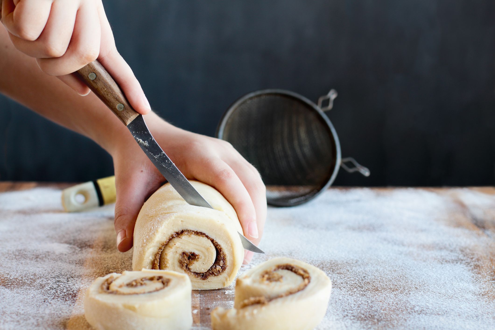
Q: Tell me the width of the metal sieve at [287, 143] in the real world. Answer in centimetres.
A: Around 13.2 centimetres.
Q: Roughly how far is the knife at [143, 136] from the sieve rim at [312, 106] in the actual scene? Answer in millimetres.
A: Around 303 millimetres.
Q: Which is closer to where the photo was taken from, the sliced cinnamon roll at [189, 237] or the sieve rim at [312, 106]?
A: The sliced cinnamon roll.
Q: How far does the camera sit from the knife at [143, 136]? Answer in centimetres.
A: Around 38.4 centimetres.
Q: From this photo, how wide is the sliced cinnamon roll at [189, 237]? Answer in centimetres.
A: Around 7.2 centimetres.
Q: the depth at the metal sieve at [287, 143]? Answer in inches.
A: Around 28.6 inches.
